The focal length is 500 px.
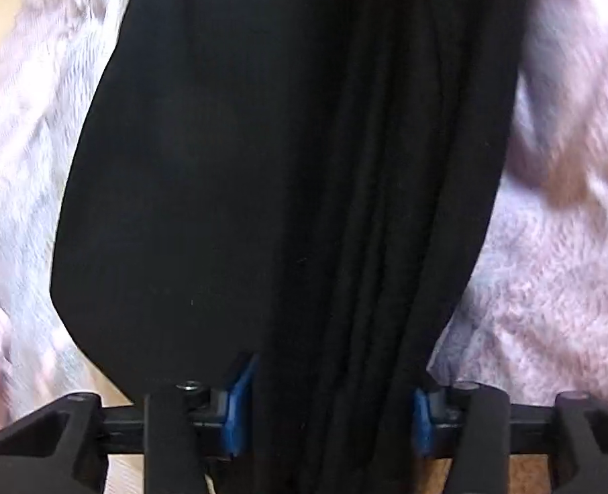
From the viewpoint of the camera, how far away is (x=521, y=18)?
0.124 m

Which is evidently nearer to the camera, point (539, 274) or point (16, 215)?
point (539, 274)

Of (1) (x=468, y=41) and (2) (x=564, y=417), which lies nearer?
(2) (x=564, y=417)

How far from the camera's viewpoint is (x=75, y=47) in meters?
0.541

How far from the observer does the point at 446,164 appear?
0.425 feet

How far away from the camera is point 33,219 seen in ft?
1.816

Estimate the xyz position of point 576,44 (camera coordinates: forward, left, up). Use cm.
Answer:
(11.8, -7.6, 5.8)

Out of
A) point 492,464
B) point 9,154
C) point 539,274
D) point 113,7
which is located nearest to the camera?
point 492,464

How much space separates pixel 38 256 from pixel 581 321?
0.564m

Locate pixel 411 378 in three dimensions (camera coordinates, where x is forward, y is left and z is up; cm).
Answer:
(12.8, -2.8, -3.5)

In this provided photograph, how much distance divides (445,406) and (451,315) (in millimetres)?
37

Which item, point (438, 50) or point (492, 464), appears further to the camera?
point (438, 50)

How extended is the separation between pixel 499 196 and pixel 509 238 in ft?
0.042

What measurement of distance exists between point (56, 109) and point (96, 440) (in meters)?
0.588

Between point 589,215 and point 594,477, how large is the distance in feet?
0.238

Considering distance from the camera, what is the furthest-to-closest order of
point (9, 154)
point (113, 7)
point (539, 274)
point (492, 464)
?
point (9, 154), point (113, 7), point (539, 274), point (492, 464)

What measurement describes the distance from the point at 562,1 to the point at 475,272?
3.38 inches

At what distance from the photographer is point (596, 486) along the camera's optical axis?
57 mm

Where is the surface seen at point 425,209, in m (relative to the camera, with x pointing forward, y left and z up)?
(0.131, -0.032, 0.010)

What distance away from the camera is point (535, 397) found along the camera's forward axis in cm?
11.2

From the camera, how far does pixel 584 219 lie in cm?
11.2

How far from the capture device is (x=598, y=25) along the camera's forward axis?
0.113 m

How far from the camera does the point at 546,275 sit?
0.116 m
